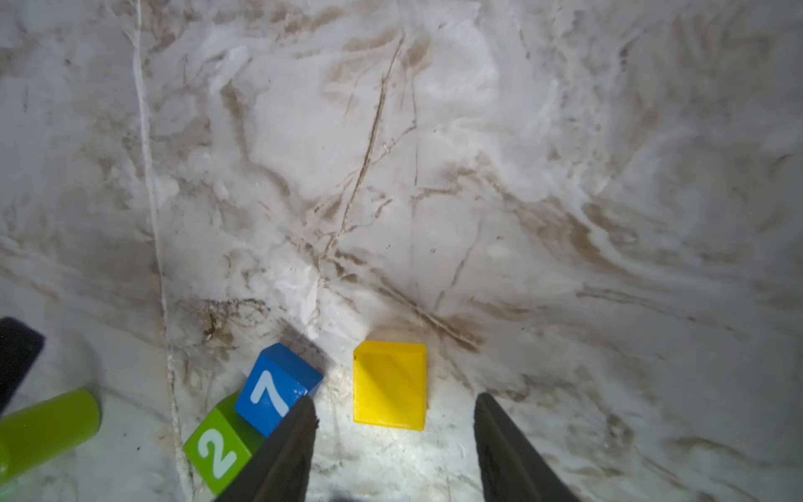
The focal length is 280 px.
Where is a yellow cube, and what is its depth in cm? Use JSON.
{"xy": [389, 364], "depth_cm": 11.8}
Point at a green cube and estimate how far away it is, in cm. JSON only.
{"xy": [224, 441], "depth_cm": 13.4}
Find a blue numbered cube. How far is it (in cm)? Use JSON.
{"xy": [282, 377], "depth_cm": 12.9}
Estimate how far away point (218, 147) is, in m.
0.155
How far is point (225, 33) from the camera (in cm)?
15.5
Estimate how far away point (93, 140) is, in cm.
17.5
